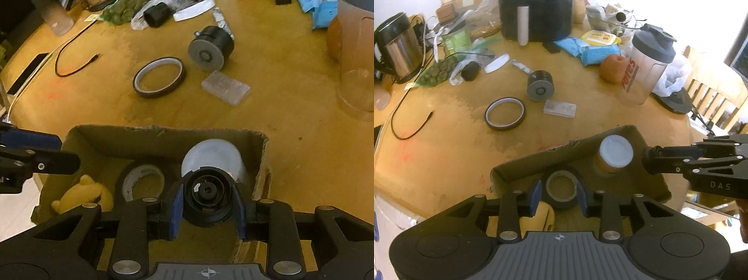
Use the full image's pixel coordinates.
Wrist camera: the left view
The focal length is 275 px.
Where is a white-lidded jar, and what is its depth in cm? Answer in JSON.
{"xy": [214, 157], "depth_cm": 23.8}
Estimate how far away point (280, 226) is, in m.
0.078
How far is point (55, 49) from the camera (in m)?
0.655
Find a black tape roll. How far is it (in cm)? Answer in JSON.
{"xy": [142, 180], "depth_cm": 31.8}
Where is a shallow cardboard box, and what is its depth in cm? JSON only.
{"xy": [160, 133], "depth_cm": 26.8}
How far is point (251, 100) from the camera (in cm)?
35.4
